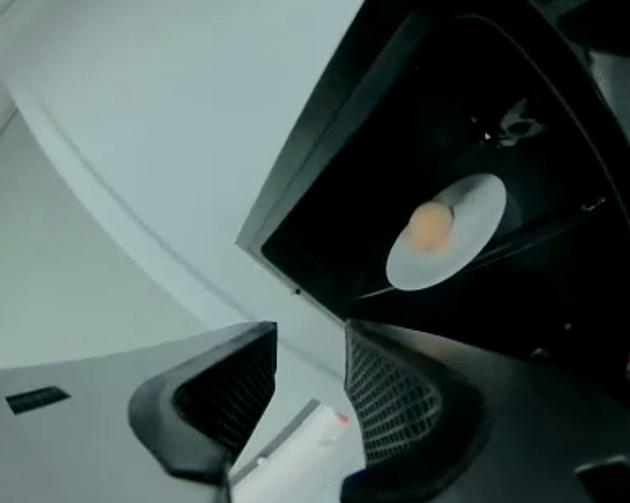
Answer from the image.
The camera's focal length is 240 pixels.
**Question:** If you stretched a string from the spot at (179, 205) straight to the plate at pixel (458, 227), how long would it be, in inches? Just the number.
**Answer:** 27.9

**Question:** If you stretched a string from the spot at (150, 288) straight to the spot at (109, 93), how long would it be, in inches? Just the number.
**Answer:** 28.4

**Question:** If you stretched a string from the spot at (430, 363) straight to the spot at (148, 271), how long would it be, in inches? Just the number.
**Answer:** 31.2

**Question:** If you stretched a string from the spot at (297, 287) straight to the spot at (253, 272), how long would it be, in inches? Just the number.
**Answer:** 15.9

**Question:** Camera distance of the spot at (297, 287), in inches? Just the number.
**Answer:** 13.2

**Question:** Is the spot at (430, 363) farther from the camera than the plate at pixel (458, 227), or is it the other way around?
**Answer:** plate at pixel (458, 227)

